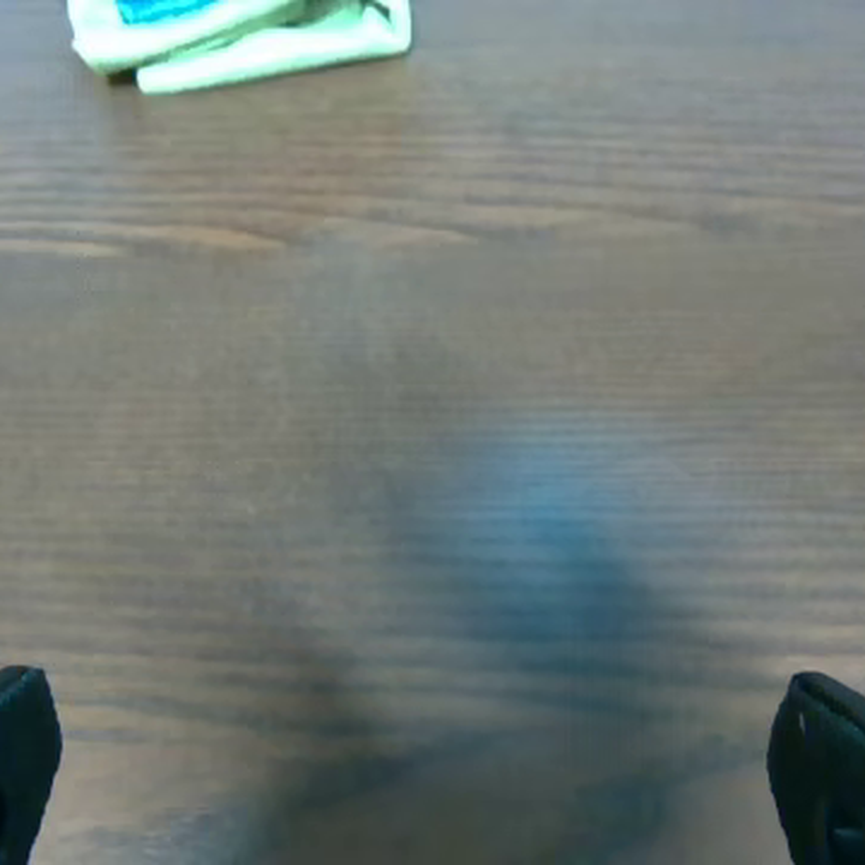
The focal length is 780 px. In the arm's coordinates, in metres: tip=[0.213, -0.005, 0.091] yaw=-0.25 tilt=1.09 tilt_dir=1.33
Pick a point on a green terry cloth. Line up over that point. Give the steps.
Green terry cloth: at (296, 51)
Where the gripper would land: (406, 846)
Error right in the picture ~ -0.054 m
Error up in the picture ~ 0.330 m
Picture right, in the arm's axes = (cos(yaw), sin(yaw)) = (cos(-0.25), sin(-0.25)) = (0.969, -0.247)
Picture up, in the arm's axes = (-sin(yaw), cos(yaw)) = (0.247, 0.969)
Move = error right * picture right + error up * picture up = -0.054 * (0.969, -0.247) + 0.330 * (0.247, 0.969) = (0.029, 0.333) m
New position = tip + move = (0.213, -0.005) + (0.029, 0.333) = (0.242, 0.328) m
Length of the move = sqrt(0.029**2 + 0.333**2) = 0.334 m
Already lined up (within 0.02 m)? 0.334 >= 0.02, so no
